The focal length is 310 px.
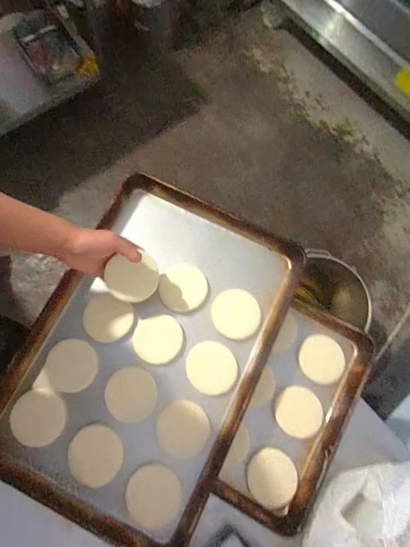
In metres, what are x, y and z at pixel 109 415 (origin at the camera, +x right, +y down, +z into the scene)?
(-0.174, 0.261, 0.532)

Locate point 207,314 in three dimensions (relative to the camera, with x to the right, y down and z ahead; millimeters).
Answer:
(3, 84, 611)

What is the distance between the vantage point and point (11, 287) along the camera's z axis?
502mm

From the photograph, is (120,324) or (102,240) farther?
(120,324)

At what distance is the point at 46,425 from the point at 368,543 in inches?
22.72

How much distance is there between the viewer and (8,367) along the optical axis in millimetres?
520

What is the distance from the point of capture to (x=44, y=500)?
1.522 ft

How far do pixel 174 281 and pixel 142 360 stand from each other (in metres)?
0.169

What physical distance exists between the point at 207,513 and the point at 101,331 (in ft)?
1.350

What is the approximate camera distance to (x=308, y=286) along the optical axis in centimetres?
67.9

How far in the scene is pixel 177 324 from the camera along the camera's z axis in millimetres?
590

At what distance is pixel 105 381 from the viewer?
1.805ft

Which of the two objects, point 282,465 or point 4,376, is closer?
point 4,376

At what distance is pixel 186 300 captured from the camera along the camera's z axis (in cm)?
61.5

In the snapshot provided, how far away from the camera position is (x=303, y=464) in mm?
583

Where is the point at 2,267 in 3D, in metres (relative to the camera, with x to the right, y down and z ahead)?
(-0.334, -0.008, 0.480)

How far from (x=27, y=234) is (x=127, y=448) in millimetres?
402

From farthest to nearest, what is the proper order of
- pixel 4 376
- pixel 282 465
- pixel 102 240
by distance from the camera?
pixel 282 465 → pixel 4 376 → pixel 102 240

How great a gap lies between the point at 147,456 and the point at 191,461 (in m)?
0.078

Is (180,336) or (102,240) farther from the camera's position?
(180,336)

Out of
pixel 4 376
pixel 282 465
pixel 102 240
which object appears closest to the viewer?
pixel 102 240

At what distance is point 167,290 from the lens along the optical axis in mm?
612

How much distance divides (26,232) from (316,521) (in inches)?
27.55
